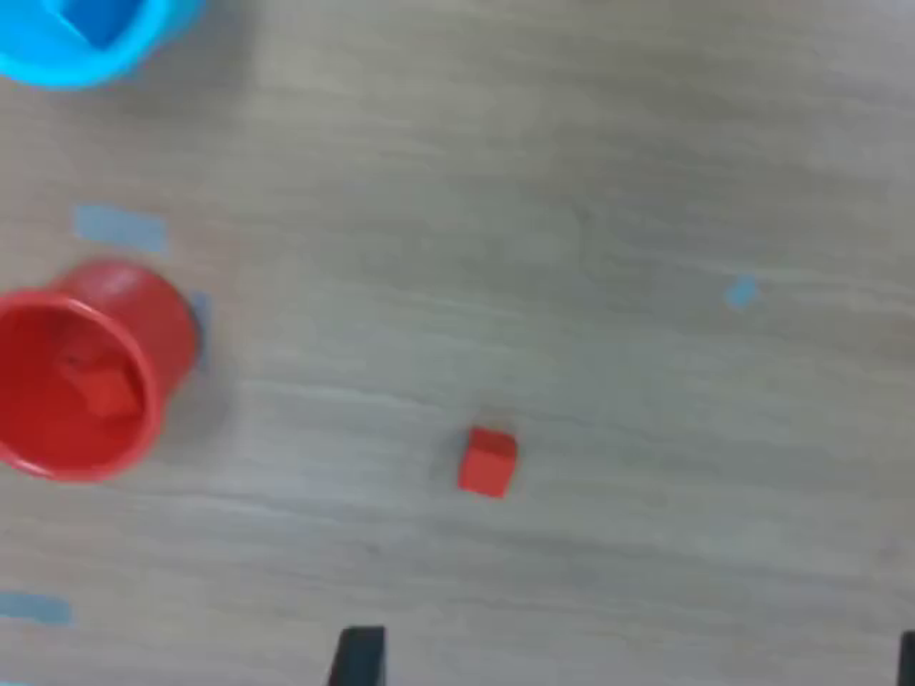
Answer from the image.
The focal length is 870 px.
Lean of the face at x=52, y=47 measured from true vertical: 4°
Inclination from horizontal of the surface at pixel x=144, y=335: 82°
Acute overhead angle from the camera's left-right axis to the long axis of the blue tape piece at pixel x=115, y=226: 9°
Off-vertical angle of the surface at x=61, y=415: 5°
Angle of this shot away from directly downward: 24°
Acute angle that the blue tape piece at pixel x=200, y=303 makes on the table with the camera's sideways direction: 90°
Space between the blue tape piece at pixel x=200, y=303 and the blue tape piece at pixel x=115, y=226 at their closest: 2.5 centimetres
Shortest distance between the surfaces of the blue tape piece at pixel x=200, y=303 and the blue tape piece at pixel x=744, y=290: 25.7 centimetres
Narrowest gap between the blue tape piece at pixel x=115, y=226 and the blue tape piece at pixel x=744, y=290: 27.6 centimetres
